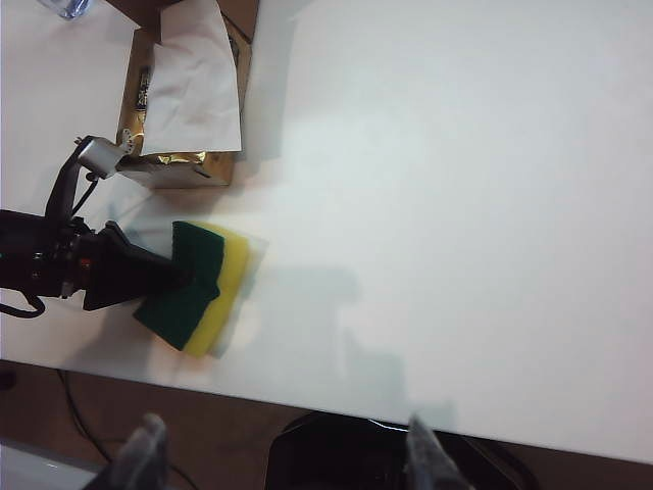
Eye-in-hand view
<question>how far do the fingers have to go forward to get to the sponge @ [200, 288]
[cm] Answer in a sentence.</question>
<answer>The forward distance from the fingertips along the gripper's axis to the sponge @ [200, 288] is 24.2 cm.</answer>
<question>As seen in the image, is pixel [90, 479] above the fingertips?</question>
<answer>No.</answer>
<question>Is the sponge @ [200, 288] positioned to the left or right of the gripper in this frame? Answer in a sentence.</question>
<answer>The side of the gripper that the sponge @ [200, 288] is on is the left.</answer>
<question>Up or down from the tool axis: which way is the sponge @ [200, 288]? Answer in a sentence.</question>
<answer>For pointing at the sponge @ [200, 288], the required vertical shift in the gripper's frame is down.</answer>
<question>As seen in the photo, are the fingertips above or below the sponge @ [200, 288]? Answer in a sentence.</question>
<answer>In the photo, the fingertips are below the sponge @ [200, 288].</answer>
